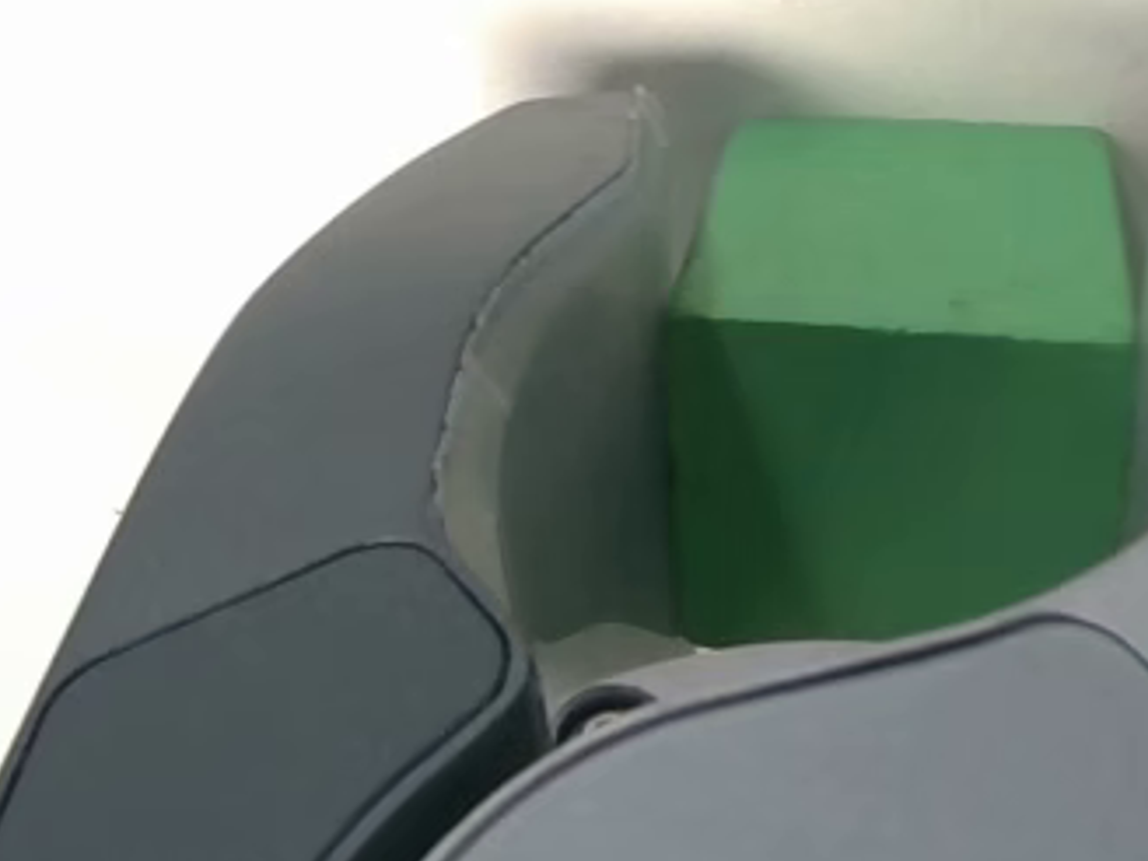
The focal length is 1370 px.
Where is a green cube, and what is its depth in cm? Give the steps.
Pixel: (897, 351)
Endpoints: (670, 386), (1131, 366)
Apparent size = sqrt((1131 - 670)**2 + (386 - 366)**2) = 461 px
True size ~ 3.8 cm
Depth = focal length * true size / apparent size = 1370 * 3.8 / 461 = 11.3 cm
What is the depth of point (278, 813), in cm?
6.3
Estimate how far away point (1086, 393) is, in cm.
11.0
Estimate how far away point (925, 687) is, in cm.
6.0
